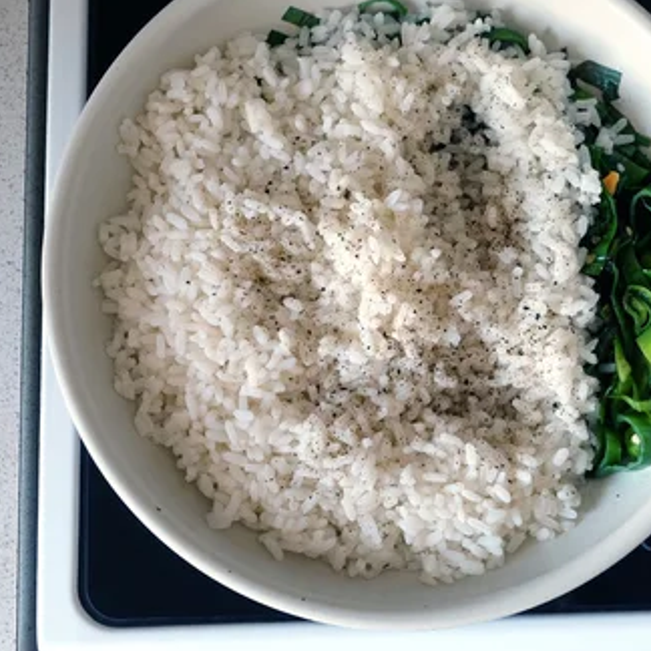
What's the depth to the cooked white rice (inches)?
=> About 25.2 inches
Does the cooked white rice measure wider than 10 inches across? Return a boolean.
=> False
